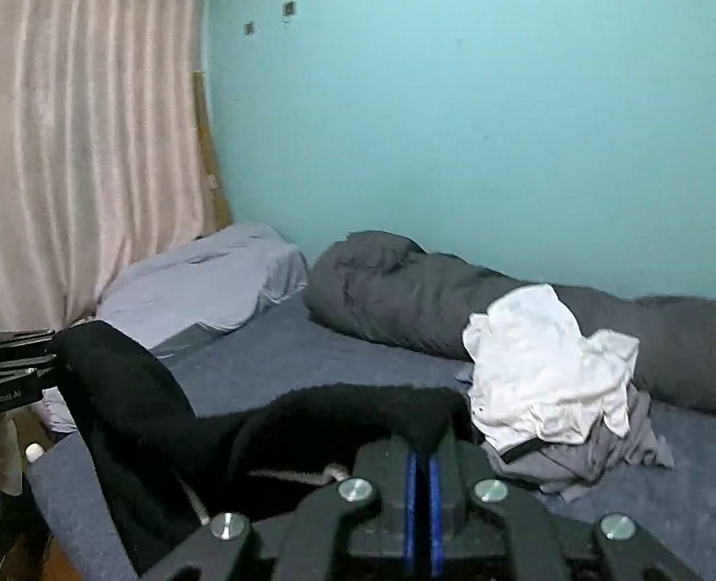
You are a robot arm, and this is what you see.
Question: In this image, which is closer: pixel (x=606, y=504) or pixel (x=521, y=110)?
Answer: Pixel (x=606, y=504).

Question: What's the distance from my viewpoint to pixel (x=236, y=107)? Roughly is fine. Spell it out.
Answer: One hundred eighty-four centimetres.

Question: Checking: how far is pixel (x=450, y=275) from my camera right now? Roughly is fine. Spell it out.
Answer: One hundred twenty-five centimetres.

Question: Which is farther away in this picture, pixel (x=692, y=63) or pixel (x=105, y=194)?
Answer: Pixel (x=105, y=194).

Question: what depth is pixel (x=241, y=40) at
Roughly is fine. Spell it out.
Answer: One hundred sixty-eight centimetres.

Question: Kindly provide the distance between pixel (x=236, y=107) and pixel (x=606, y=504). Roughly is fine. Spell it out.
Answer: Two hundred twelve centimetres.

